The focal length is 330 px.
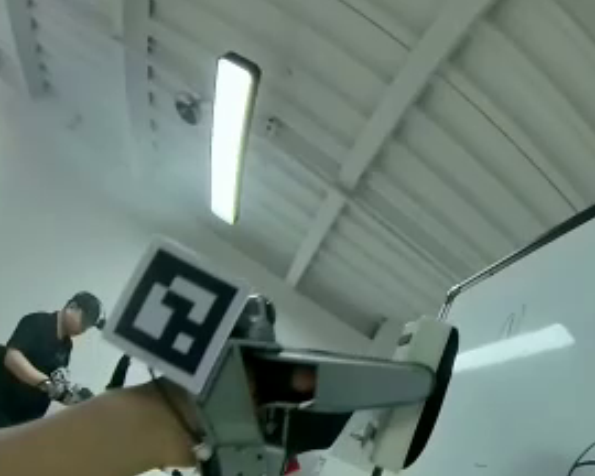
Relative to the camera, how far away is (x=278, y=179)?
7.837 ft

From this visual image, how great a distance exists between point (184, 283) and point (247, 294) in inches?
1.35

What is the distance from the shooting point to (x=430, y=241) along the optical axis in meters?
1.978

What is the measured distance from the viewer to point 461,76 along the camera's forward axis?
131.2 cm

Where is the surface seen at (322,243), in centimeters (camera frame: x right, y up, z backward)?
(18.6, -3.9, -263.7)

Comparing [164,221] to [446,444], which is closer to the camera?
[446,444]

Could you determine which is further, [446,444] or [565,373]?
[446,444]

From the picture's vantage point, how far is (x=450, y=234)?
1864 mm

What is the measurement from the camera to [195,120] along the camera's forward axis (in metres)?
1.891

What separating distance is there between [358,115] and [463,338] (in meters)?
1.594

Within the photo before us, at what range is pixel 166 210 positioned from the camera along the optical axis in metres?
3.204

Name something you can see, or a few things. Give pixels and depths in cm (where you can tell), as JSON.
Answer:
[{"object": "person", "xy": [38, 360]}, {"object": "eraser", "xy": [441, 397], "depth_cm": 18.6}]

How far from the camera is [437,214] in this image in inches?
72.31

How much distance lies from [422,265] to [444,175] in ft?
2.463

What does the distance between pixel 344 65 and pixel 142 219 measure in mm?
2231

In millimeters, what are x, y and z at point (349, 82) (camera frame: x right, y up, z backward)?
(205, 755, -1665)

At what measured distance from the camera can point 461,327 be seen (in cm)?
35.6

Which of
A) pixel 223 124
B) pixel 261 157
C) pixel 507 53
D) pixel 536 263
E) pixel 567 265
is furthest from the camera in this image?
pixel 261 157
